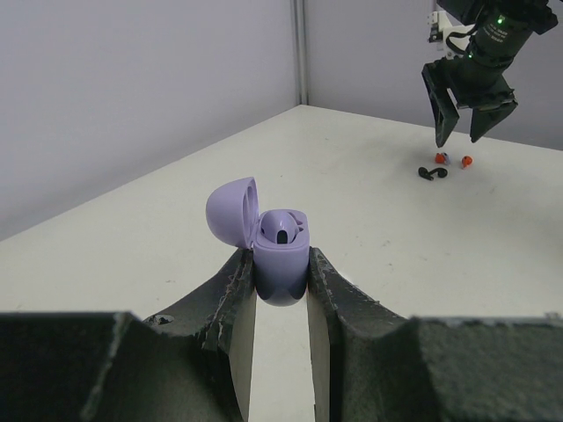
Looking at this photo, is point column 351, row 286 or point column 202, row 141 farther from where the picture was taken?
point column 202, row 141
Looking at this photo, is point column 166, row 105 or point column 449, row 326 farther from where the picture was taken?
point column 166, row 105
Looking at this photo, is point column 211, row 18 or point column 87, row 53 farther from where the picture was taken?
point column 211, row 18
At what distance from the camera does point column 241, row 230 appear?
approximately 12 cm
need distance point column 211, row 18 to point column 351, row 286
approximately 74 cm
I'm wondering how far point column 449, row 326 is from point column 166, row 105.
approximately 73 cm
